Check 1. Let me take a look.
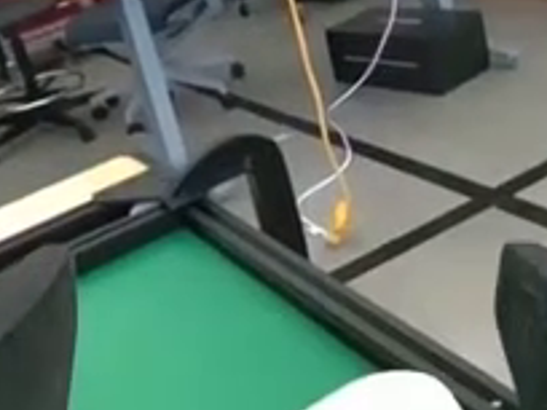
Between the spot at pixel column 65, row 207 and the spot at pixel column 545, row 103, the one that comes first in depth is the spot at pixel column 65, row 207.
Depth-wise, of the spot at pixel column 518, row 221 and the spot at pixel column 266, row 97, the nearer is the spot at pixel column 518, row 221.
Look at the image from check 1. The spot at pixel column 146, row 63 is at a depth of 2.75 m.
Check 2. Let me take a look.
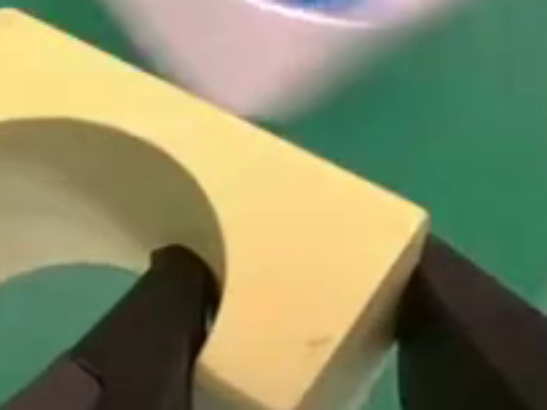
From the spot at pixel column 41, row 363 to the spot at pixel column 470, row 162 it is 0.16 m.
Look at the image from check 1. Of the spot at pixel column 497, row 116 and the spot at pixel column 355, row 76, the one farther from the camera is the spot at pixel column 355, row 76.
